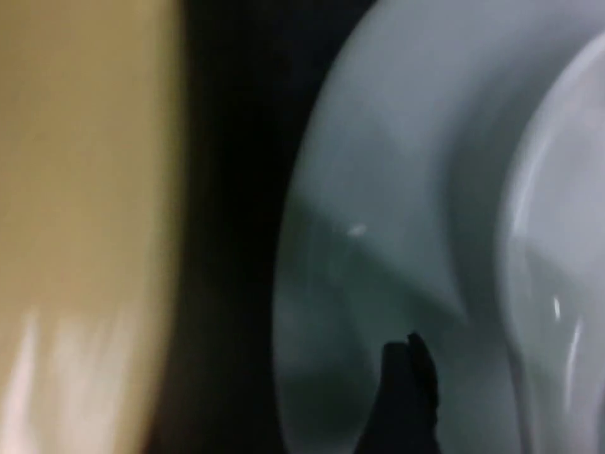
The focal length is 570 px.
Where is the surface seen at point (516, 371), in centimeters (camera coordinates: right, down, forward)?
(5.5, 3.7, 14.4)

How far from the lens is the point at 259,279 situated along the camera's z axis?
0.144 m

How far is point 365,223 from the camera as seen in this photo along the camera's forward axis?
0.133 metres

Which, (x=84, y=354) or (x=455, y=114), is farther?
(x=84, y=354)

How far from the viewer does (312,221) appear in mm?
132

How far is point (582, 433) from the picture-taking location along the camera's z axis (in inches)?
5.92

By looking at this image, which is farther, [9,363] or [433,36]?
[9,363]

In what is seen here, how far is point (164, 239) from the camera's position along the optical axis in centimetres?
14.4

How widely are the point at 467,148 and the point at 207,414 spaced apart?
0.321 feet

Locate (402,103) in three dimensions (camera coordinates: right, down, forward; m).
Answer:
(0.022, -0.028, 0.128)

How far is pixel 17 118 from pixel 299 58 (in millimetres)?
65

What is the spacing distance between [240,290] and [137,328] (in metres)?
0.030

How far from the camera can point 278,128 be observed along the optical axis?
0.442ft

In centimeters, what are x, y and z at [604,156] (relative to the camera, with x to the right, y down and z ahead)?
(7.6, -1.8, 14.1)

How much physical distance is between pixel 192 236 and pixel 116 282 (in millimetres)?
23

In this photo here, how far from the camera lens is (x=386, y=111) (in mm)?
128

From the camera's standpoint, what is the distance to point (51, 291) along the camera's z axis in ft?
0.482

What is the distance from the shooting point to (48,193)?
138 millimetres

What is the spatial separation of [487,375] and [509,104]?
6.8 centimetres

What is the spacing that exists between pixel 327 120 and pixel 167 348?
0.074 meters

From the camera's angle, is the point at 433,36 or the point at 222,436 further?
the point at 222,436
